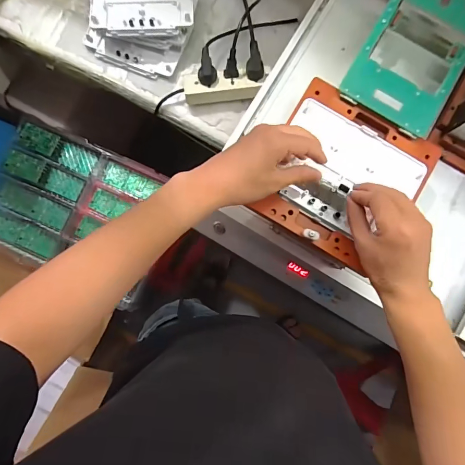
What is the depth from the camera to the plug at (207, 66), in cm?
62.7
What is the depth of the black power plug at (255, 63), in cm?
62.9
